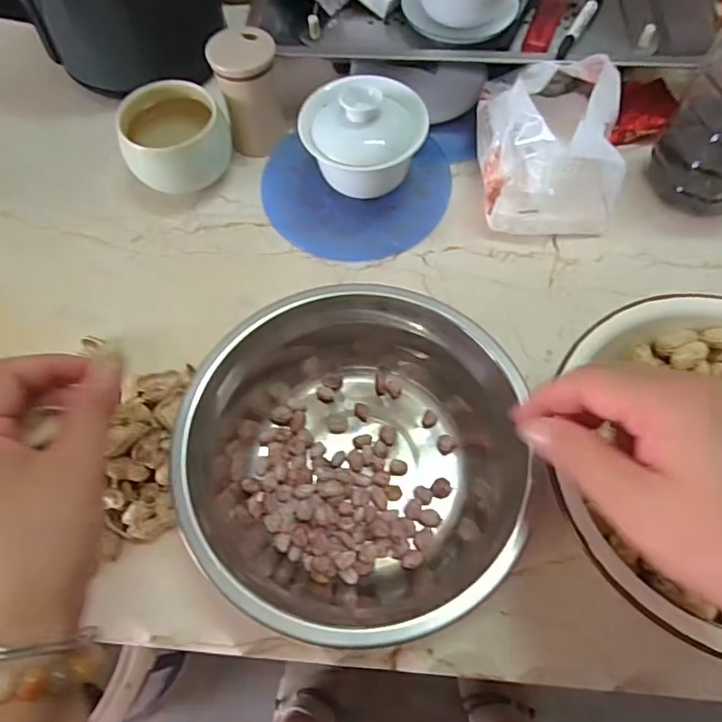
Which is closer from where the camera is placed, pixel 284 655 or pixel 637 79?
pixel 284 655

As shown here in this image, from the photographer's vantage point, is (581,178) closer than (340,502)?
No

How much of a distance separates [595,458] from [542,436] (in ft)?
0.09

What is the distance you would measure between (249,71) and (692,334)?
0.36m

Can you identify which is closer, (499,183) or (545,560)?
(545,560)

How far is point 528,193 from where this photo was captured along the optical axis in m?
0.41

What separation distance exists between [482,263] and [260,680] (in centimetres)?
59.1

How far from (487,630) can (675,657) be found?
9.8cm

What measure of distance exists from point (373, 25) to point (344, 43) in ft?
0.10

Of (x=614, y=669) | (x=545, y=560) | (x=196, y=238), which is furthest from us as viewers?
(x=196, y=238)

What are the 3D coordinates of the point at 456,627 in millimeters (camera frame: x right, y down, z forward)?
(53, 149, 303)

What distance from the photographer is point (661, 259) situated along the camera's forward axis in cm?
41.6

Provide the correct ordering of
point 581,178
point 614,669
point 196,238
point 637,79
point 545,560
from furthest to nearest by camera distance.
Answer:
1. point 637,79
2. point 196,238
3. point 581,178
4. point 545,560
5. point 614,669

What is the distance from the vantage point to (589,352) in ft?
1.03

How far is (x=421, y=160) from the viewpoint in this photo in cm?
46.1

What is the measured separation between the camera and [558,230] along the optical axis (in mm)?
425

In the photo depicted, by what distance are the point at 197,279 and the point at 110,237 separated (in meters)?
0.09

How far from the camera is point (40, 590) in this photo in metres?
0.20

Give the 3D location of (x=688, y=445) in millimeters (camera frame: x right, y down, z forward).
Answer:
(110, 28, 182)

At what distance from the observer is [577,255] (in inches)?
16.53

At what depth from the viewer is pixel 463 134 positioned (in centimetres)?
47.2

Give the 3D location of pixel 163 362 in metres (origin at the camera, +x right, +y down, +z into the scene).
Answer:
(-0.136, 0.001, 0.375)

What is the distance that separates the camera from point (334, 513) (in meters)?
0.32
